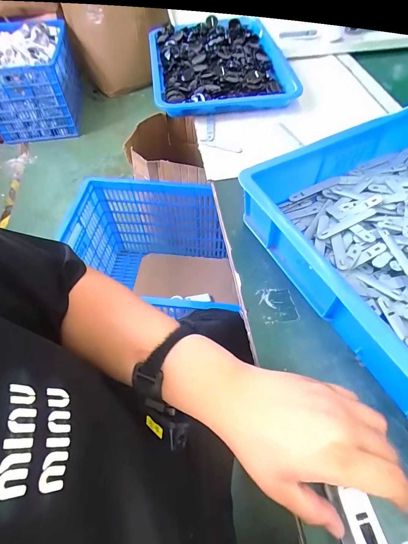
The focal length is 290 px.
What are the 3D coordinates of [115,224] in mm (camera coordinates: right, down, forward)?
(-374, -200, 1247)

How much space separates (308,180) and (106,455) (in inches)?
17.57

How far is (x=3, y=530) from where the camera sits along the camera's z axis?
0.16 metres

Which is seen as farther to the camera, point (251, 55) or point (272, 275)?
point (251, 55)

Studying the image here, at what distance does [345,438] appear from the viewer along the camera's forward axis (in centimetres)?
21.2

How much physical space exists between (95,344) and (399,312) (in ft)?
1.16

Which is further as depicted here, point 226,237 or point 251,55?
point 251,55

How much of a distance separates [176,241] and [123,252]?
0.27m

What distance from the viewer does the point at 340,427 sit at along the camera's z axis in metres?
0.22

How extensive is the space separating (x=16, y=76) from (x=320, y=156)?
169.7 cm

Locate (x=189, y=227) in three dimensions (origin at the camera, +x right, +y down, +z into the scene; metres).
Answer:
(-0.060, -0.184, 1.217)

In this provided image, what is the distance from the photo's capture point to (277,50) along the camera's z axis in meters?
0.75

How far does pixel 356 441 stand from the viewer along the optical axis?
21.3 cm

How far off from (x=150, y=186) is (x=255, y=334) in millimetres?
833

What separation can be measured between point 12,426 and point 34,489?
0.132 feet

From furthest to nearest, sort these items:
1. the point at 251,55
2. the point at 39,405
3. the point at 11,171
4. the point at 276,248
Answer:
1. the point at 11,171
2. the point at 251,55
3. the point at 276,248
4. the point at 39,405

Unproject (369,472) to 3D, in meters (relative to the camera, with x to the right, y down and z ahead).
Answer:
(0.114, 0.137, 0.202)

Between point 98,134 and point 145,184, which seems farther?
point 98,134

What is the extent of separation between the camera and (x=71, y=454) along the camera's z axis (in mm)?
204

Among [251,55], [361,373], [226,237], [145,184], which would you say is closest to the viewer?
[361,373]

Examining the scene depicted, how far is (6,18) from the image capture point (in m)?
1.61

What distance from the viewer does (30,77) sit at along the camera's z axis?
1.44m

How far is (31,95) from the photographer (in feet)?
5.20
